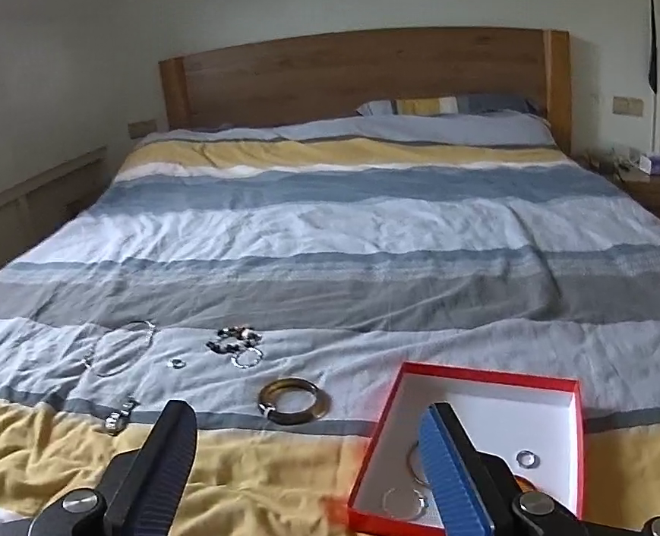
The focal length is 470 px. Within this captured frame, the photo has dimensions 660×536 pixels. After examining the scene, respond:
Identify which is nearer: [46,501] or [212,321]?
[46,501]

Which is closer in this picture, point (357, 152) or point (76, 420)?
point (76, 420)

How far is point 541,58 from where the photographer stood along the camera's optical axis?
5.673ft

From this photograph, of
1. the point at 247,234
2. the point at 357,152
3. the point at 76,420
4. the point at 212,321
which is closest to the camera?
the point at 76,420

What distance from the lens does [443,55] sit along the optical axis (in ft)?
5.913

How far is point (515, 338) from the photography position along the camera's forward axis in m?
0.578

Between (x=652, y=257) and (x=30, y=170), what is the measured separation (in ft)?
7.218

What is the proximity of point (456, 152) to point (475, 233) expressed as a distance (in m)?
0.705

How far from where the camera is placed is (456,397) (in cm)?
50.8

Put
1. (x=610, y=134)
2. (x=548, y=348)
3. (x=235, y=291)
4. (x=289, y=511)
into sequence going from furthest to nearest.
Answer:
1. (x=610, y=134)
2. (x=235, y=291)
3. (x=548, y=348)
4. (x=289, y=511)

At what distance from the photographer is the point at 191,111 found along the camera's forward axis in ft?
6.776

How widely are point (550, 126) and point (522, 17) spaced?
1.638ft

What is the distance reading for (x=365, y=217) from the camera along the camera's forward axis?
3.499 ft

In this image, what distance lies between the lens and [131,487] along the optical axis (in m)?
0.078

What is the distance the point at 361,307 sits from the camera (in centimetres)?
70.7

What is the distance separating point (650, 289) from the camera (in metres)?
0.646

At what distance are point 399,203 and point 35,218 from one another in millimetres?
1608

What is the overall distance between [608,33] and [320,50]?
1.332 m

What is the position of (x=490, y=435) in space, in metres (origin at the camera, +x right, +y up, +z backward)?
(0.170, -0.174, -0.451)

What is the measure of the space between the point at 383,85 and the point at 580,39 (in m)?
0.948

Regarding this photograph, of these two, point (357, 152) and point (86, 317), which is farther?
point (357, 152)

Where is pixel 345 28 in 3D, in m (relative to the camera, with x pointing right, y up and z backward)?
(0.079, 1.052, -1.868)

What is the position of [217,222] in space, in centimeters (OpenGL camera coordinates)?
(-27.7, 11.5, -113.6)
